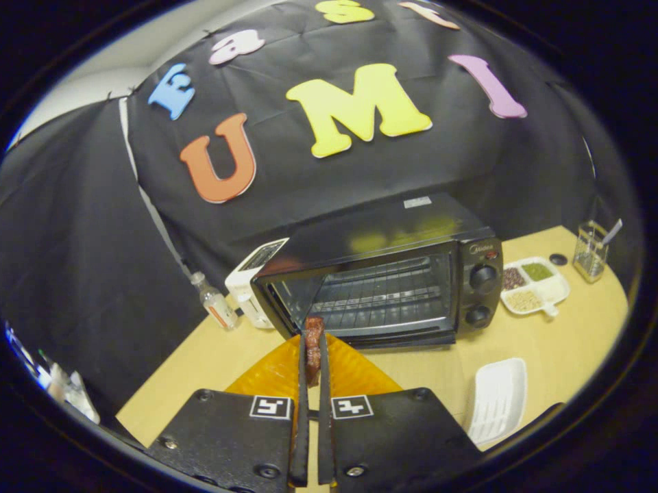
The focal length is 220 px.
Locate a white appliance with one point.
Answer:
[246, 275]

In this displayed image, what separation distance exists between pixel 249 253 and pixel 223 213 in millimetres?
183

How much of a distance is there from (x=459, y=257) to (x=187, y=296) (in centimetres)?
96.0

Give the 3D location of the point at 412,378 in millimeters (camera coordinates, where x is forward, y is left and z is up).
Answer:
(241, -123, -214)

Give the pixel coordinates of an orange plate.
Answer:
(282, 373)

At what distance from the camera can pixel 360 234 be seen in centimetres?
32.4

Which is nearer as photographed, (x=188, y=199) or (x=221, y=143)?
(x=221, y=143)

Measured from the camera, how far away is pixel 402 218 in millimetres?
331

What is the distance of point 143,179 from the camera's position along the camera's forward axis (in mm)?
656

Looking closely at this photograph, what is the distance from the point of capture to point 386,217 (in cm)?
36.5

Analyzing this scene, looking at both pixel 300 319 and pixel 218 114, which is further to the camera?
pixel 218 114

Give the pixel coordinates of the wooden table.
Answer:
(556, 356)

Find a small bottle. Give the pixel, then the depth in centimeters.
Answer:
(215,301), 46.7 centimeters

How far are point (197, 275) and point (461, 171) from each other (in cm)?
74.6

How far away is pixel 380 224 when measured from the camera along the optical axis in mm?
340

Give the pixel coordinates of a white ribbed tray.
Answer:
(497, 398)

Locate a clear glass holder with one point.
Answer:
(590,252)

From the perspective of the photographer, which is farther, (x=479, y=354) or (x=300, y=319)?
(x=300, y=319)

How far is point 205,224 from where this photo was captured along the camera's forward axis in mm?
712

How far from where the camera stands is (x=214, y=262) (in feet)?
2.559

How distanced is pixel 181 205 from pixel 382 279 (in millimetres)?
766

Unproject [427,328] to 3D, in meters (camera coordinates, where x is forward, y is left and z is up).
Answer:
(0.289, -0.151, -0.141)

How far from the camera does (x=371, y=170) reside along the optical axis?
0.552m
